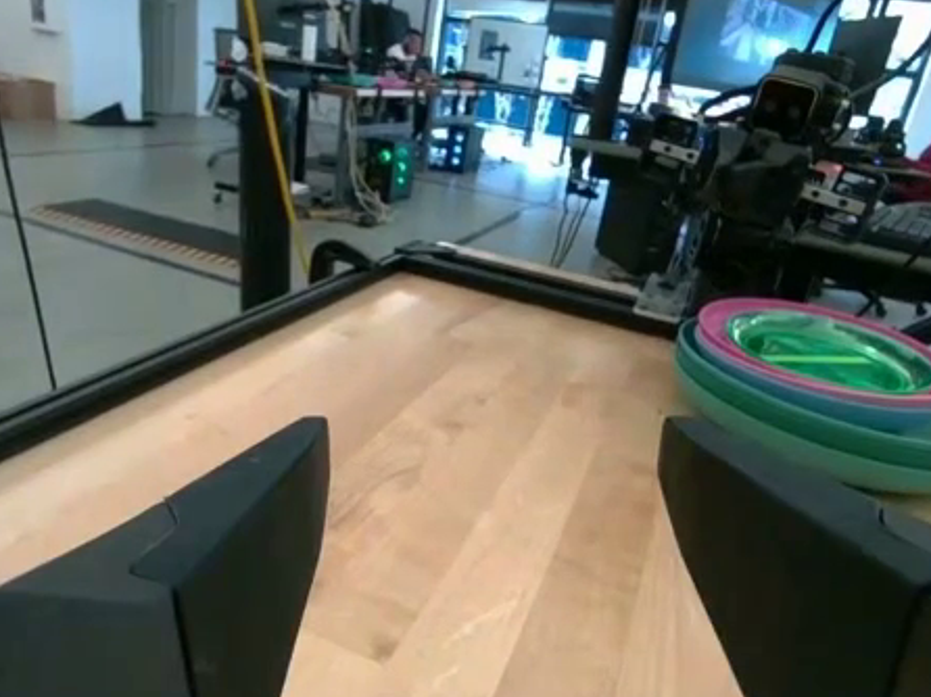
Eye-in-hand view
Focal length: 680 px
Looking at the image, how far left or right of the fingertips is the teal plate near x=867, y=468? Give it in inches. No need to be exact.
11 in to the right or so.
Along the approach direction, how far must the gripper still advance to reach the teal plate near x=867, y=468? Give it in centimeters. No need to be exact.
About 30 cm, forward only.
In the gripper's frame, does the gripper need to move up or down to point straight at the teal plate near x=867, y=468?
Go down.
